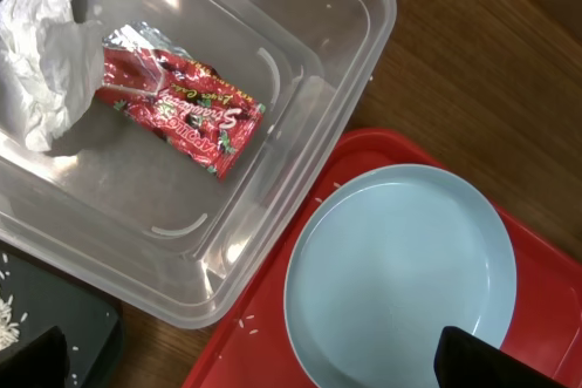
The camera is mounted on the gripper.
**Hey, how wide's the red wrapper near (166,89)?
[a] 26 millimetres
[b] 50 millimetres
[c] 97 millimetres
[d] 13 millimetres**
b

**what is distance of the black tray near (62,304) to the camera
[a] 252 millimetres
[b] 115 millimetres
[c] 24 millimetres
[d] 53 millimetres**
a

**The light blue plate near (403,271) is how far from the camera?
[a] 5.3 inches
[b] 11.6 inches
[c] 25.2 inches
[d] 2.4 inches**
b

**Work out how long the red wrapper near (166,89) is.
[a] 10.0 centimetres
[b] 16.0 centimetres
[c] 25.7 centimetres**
a

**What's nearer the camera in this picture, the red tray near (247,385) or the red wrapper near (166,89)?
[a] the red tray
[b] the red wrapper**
b

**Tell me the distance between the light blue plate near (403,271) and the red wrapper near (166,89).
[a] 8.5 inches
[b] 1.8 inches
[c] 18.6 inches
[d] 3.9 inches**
a

